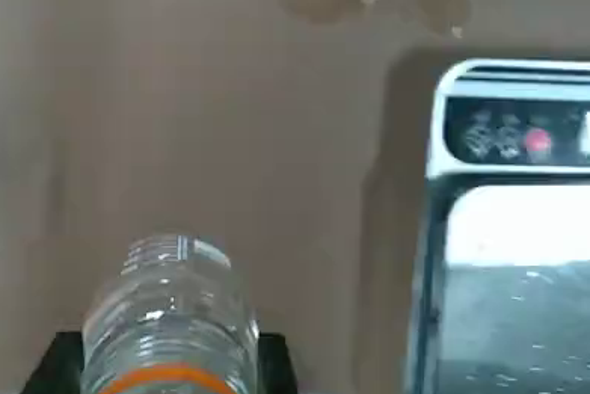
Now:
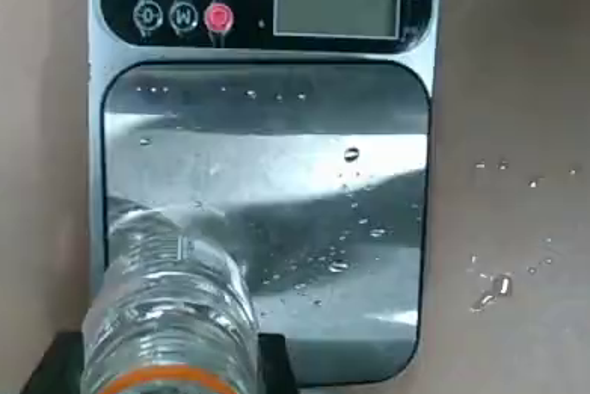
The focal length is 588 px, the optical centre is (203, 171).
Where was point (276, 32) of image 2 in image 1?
[585, 152]
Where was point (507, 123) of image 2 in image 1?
out of view
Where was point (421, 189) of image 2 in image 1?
out of view
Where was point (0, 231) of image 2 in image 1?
[321, 305]
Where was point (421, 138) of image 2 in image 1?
out of view
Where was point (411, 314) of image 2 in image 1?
out of view
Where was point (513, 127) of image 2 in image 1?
out of view
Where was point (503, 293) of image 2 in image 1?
out of view
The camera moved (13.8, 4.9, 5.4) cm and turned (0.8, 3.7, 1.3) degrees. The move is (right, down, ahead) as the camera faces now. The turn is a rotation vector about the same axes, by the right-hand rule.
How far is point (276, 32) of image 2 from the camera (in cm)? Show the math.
In image 1: (585, 152)
Lens distortion: small
With the camera's turn undone = (585, 152) rotated by (-0.8, -3.7, -1.3) degrees = (533, 153)
Parallax in x = 533 − 276 = 257 px
Pixels from centre = 533 − 203 = 330 px
Depth = (focal length × move right − pixels from centre × move ahead) ÷ parallax = (588 × 13.8 − 330 × 5.4) ÷ 257 = (8114.4 − 1782) ÷ 257 = 6332.4 ÷ 257 = 24.6 cm
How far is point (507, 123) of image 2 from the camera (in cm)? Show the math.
In image 1: out of view, so can't triangulate
Depth by eye ≈ 28.0 cm
